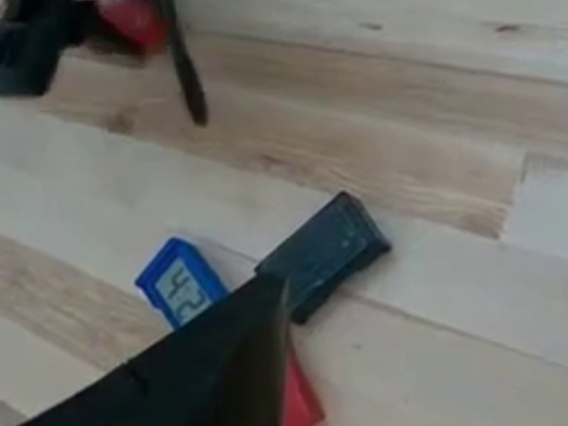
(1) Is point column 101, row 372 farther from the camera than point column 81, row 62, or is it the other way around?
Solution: point column 81, row 62
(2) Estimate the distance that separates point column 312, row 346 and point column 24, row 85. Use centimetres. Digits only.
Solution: 19.6
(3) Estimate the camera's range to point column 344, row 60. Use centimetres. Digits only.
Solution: 40.7
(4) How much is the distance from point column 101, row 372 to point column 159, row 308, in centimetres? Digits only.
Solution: 6.0
